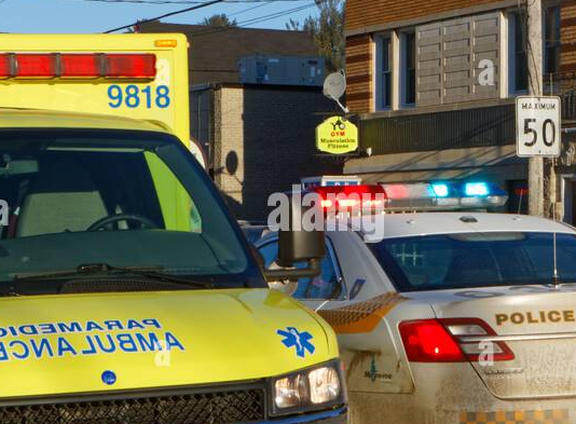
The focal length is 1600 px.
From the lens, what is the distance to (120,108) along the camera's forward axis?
7.77m

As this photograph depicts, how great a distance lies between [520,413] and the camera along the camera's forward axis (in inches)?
308

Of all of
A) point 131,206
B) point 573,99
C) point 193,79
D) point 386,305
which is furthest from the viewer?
point 193,79

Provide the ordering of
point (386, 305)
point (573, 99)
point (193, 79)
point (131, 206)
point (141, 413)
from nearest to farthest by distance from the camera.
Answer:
point (141, 413), point (131, 206), point (386, 305), point (573, 99), point (193, 79)

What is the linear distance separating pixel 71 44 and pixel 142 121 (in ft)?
2.11

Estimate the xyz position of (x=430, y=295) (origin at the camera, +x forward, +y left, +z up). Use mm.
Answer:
(8280, -744, -432)

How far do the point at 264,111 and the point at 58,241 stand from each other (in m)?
37.9

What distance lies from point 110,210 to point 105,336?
58.0 inches

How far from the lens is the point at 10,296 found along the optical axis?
5.90 m

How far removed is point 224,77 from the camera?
197ft

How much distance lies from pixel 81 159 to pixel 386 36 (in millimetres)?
30078

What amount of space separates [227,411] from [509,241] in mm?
4064

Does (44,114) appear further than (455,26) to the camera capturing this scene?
No

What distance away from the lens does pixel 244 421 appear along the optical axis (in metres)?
5.52

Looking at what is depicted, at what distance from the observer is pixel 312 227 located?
7.59m

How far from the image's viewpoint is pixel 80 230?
262 inches

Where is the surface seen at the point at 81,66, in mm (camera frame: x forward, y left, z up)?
(7662, 984, 693)

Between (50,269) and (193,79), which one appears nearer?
(50,269)

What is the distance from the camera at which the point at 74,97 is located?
7.69m

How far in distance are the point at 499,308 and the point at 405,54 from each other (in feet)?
93.3

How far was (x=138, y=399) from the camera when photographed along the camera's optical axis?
534cm

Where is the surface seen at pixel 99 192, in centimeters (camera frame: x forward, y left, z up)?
(687, 81, 8)

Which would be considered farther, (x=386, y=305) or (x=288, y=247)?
(x=386, y=305)
